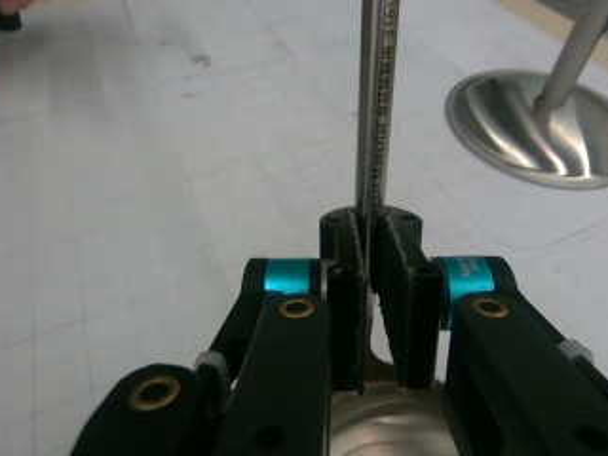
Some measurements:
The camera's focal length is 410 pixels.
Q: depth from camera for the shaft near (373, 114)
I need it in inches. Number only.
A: 3.6
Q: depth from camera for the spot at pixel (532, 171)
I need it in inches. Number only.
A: 10.6
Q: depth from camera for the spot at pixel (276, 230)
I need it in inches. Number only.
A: 9.7
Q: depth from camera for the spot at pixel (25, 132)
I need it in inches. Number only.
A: 12.3
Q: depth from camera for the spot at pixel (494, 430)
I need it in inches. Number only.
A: 2.3
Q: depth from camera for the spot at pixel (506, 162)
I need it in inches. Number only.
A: 10.9
